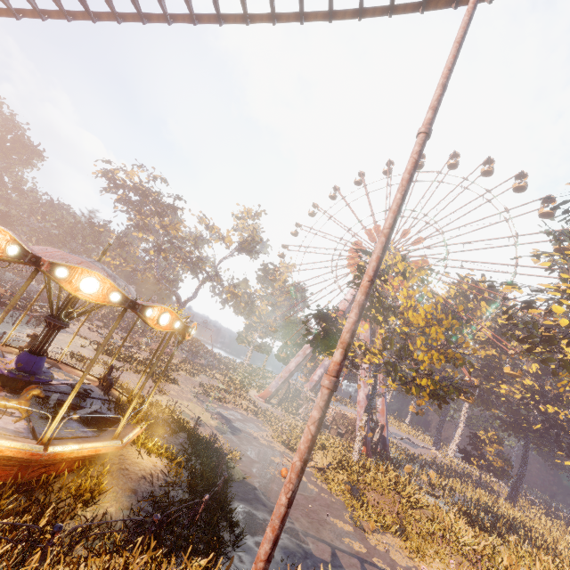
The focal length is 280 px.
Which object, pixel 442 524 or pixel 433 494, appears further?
pixel 433 494

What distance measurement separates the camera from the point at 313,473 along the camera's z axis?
1972 cm

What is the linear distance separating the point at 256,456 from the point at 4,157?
82857mm

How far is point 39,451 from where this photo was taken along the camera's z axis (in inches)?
238

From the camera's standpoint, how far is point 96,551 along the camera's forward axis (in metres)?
5.50

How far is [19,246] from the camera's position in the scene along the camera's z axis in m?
5.88

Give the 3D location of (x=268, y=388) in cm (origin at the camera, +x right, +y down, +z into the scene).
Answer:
(-233, 1465, 4025)

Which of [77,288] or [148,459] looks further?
[148,459]

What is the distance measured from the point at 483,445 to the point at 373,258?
52777mm

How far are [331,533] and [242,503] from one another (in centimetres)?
441

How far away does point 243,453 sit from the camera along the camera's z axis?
17.3 m

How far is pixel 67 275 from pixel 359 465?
23.5 meters

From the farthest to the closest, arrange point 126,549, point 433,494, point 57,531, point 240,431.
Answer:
point 433,494
point 240,431
point 126,549
point 57,531

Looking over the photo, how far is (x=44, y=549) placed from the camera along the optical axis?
4.86 metres

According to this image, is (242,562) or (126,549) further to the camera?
(242,562)

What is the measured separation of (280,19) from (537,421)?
195 ft

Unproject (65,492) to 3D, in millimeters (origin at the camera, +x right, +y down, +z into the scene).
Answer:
(-4953, 4672, 6430)

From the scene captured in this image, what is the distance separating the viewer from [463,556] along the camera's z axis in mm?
13734

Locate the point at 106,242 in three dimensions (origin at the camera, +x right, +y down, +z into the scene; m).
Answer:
(-45.78, -10.85, 73.06)

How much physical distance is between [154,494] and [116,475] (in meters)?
1.14

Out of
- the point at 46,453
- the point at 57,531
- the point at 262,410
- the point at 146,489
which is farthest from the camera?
the point at 262,410

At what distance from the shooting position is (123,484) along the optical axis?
746 cm

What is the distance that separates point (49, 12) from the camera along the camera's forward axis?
10.1 metres
